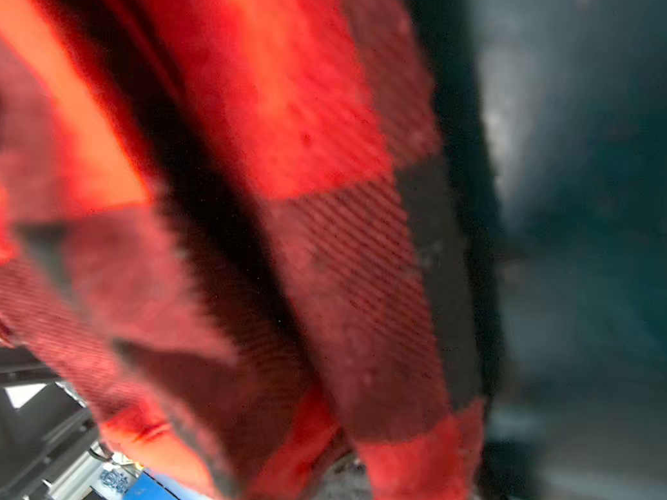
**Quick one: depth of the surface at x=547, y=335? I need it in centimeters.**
6.0 cm

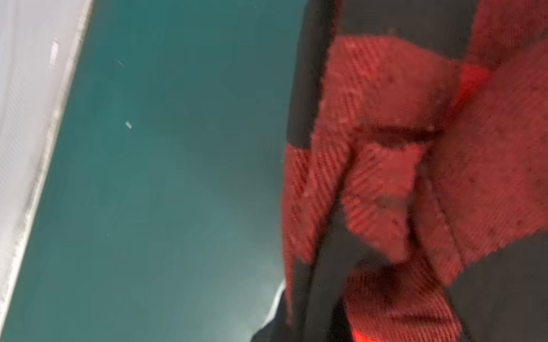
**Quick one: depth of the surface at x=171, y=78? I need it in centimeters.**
20.6 cm

